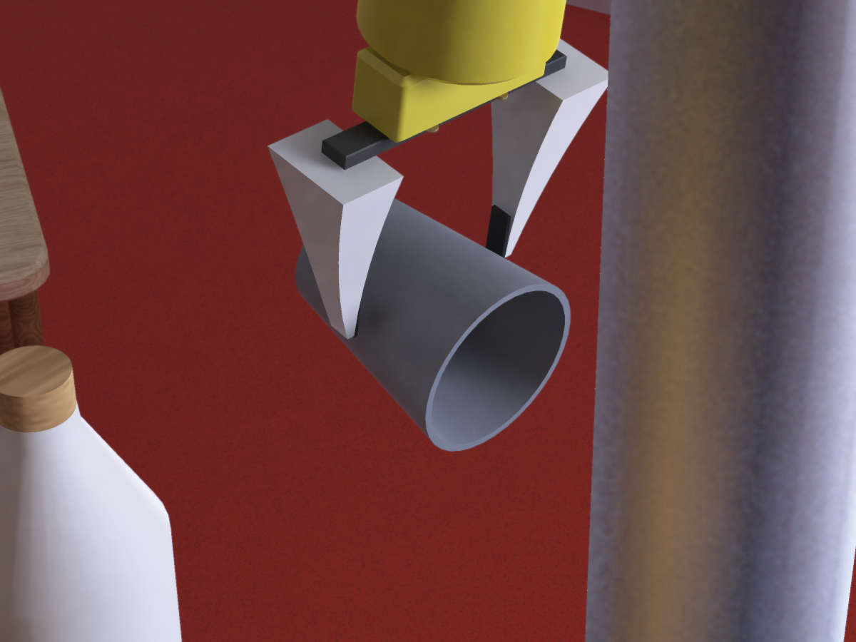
greater camera distance (the surface at [69, 41], the cup near [434, 316]) = the surface at [69, 41]
greater camera distance (the surface at [402, 172], the surface at [583, 418]) = the surface at [402, 172]
greater camera distance (the surface at [92, 423], the surface at [210, 41]) = the surface at [210, 41]
greater camera distance (the surface at [563, 68], the surface at [723, 289]) = the surface at [563, 68]
the surface at [69, 41] to the cup near [434, 316] straight line = 8.7 ft
line length the surface at [723, 289] to the surface at [210, 41] = 9.7 ft
